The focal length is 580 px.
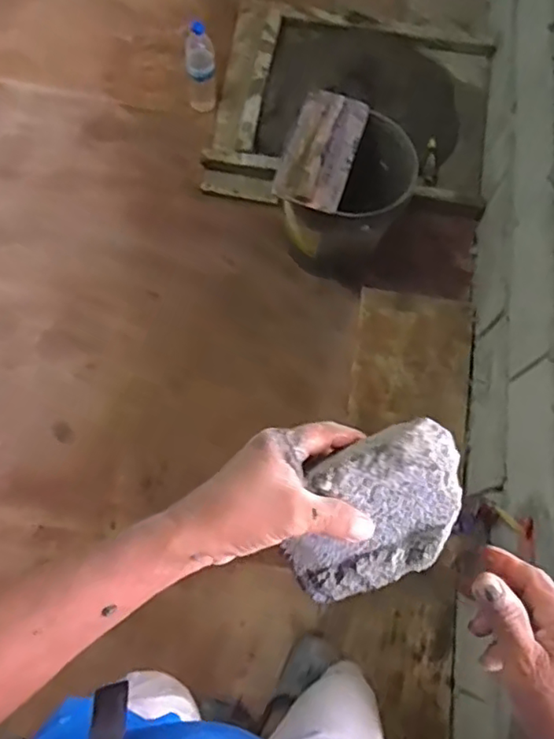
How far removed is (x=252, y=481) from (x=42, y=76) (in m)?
1.661

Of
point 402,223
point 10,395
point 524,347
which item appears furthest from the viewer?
point 402,223

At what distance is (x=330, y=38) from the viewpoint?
1.721 metres

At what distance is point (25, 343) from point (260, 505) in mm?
1163

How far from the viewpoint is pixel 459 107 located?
1679mm

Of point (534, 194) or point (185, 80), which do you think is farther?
point (185, 80)

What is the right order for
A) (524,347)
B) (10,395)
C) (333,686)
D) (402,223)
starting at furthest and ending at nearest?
(402,223) > (10,395) > (524,347) > (333,686)

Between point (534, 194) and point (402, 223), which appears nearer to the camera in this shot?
point (534, 194)

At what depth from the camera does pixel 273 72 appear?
1728 mm

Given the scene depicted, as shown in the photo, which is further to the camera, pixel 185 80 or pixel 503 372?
pixel 185 80

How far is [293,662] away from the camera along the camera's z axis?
1169mm

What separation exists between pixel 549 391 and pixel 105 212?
3.957 ft

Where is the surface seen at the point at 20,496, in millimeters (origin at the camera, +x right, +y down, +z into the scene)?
(-596, 295, 1351)

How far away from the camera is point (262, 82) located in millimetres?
1720

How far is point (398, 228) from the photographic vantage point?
5.075 ft

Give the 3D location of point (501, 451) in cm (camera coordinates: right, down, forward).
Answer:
(49.1, 17.8, 127.4)

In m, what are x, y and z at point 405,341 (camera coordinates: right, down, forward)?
(0.339, -0.074, 1.536)

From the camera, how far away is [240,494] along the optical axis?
15.09 inches

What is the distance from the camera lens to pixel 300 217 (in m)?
1.393

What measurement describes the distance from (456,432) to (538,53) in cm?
94.4

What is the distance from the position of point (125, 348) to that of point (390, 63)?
1.123 m

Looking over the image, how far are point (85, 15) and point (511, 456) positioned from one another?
5.623 ft

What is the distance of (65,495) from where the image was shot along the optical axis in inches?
53.37
